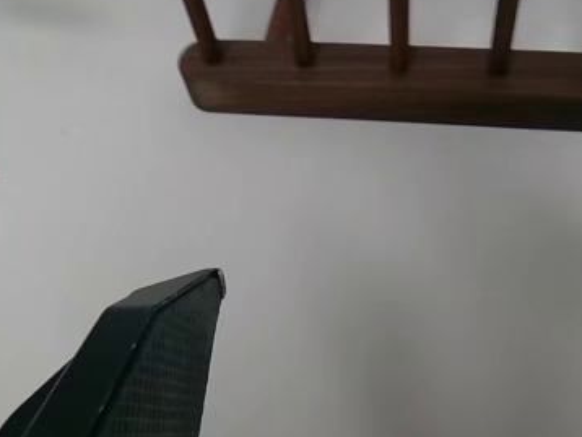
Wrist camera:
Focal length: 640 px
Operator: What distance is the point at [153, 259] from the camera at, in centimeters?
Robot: 23.0 cm.
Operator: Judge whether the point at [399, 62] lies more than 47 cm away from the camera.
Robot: No.
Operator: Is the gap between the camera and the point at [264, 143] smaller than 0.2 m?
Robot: No.
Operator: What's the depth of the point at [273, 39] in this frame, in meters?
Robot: 0.272 m.
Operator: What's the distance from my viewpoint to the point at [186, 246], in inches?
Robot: 9.1 in.
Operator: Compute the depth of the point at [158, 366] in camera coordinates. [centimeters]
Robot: 7.7 cm.
